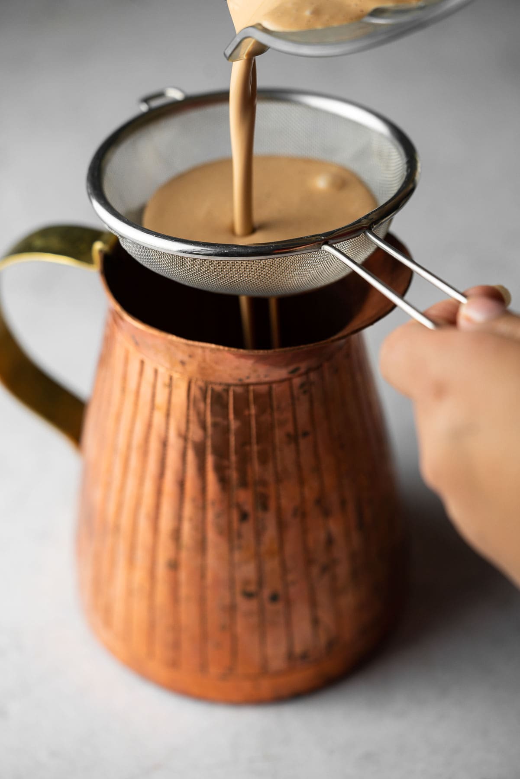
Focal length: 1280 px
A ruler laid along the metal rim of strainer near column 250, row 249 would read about 137 mm.
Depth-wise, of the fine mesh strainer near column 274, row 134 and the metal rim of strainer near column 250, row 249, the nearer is the metal rim of strainer.
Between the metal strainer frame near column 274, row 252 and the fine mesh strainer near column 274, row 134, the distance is 134 mm.
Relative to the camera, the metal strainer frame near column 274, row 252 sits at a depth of 498 mm.
